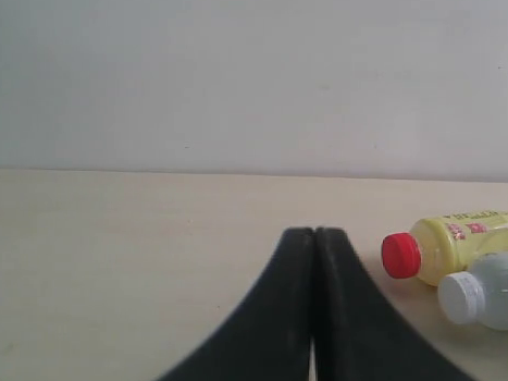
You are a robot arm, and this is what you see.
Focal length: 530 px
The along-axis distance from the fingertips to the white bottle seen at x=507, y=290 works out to 10.3 in.
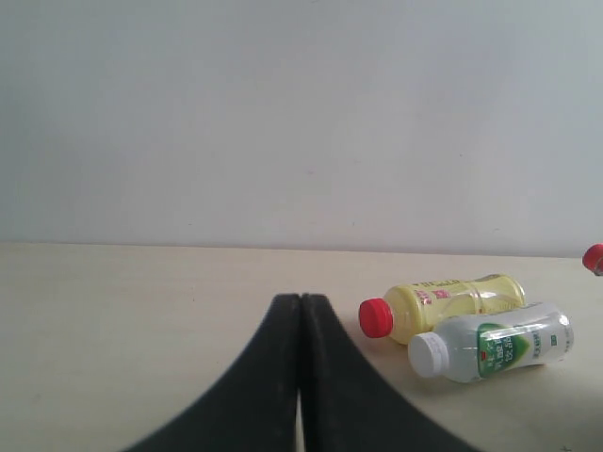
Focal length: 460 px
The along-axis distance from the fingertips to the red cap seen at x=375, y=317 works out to 12.5 in.
